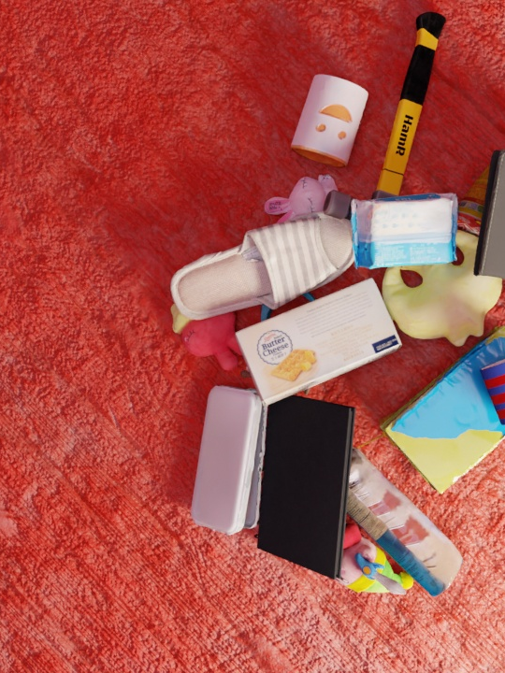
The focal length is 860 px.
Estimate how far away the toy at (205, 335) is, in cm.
124.1
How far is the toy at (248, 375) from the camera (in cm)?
123.2
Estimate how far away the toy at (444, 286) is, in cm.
118.5
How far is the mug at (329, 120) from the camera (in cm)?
118.9
